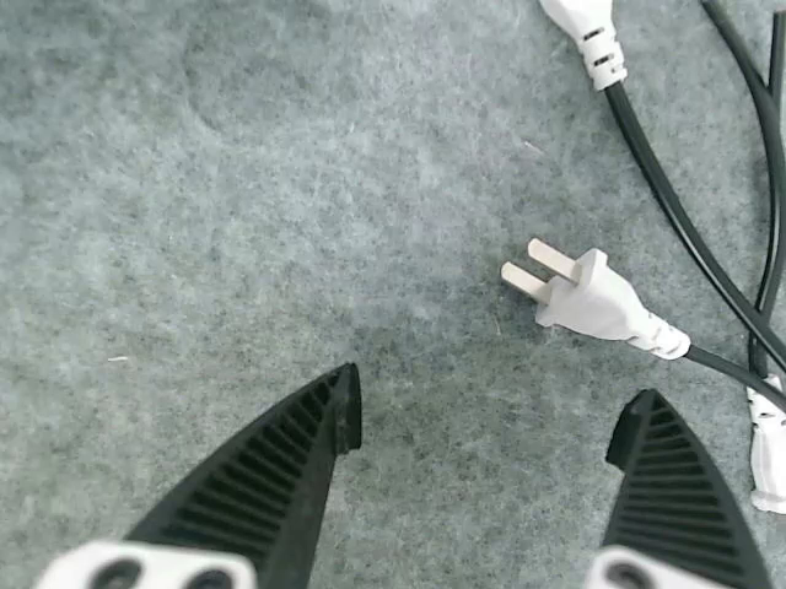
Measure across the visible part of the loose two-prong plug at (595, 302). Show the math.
True span ≈ 2.1 cm
Opposite edges: (587, 336), (607, 261)
Span in the image = √((607 - 587)² + (336 - 261)²) = 78 px
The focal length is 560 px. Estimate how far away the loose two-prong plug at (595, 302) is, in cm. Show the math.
Depth = focal length × true span / span in the image = 560 × 2.1 / 78 = 15.1 cm
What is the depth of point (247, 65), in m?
0.14
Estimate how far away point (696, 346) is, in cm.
17.3
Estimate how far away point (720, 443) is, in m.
0.17
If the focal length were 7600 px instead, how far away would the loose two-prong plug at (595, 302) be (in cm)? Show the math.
Depth = focal length × true span / span in the image = 7600 × 2.1 / 78 = 204.6 cm
